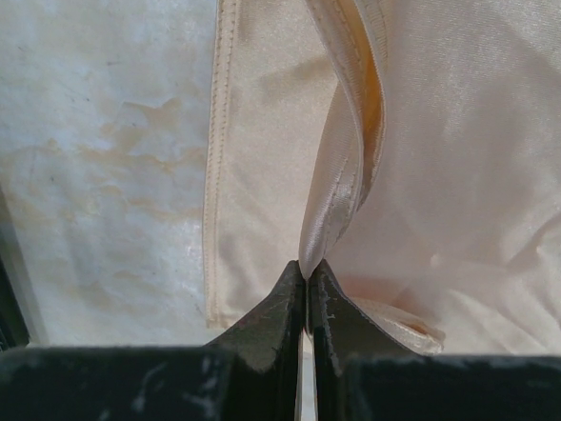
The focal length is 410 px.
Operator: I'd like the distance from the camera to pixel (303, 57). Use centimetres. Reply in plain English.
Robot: Looks like 15.3 cm.
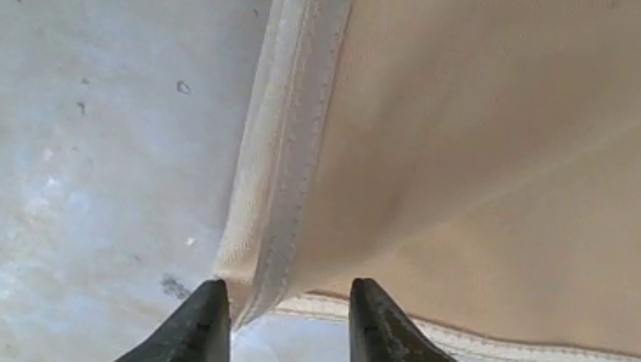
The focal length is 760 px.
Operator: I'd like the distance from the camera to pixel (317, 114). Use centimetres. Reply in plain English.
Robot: Looks like 15.7 cm.
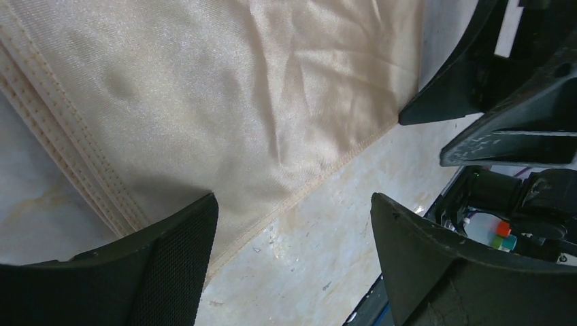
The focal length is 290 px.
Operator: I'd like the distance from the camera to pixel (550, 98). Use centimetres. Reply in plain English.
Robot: Looks like 17.5 cm.
